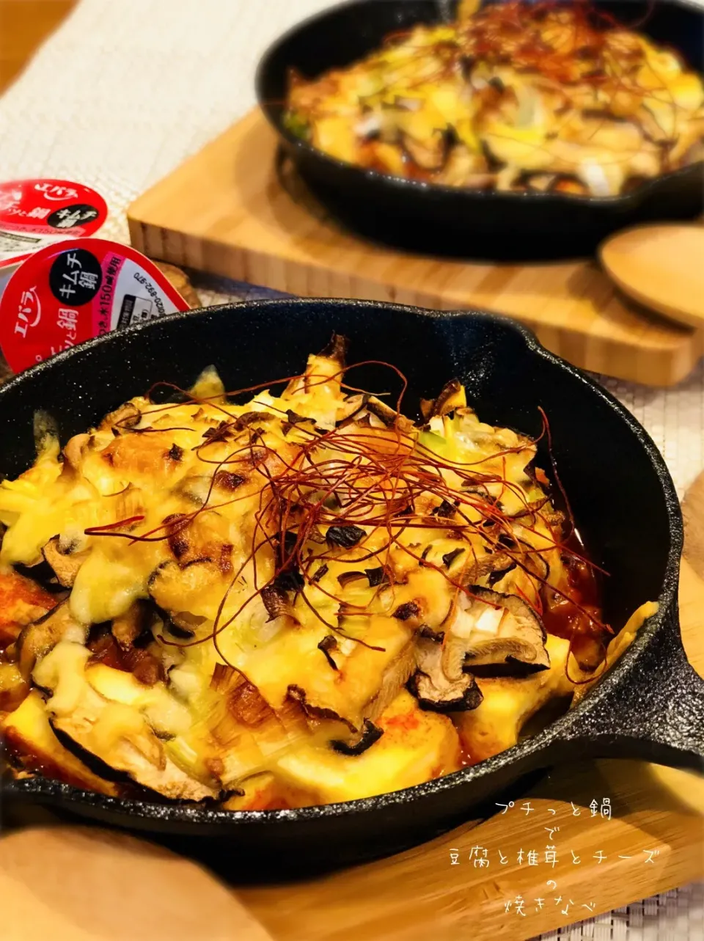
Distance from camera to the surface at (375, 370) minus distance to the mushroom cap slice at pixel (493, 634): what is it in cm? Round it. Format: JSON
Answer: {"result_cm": 12}
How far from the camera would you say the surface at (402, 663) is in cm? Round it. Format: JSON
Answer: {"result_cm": 43}
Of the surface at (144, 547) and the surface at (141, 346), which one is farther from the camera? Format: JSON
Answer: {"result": "surface at (141, 346)"}
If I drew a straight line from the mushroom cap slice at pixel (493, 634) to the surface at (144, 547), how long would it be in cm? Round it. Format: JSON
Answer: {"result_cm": 11}
